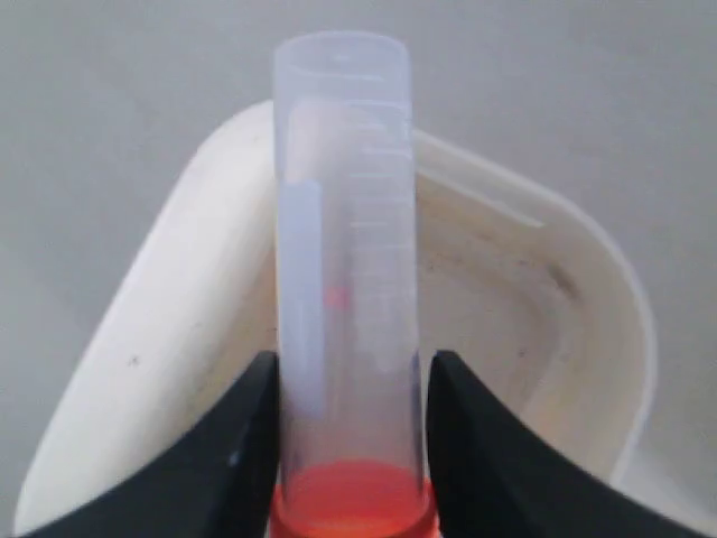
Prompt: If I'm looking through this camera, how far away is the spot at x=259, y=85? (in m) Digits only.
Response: 0.372

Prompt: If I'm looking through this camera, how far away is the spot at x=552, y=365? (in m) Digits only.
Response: 0.293

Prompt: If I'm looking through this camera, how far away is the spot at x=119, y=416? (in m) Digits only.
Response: 0.264

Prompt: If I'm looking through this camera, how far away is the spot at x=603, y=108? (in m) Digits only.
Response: 0.302

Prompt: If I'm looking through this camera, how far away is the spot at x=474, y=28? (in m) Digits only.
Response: 0.330

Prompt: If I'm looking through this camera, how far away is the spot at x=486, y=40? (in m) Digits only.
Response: 0.327

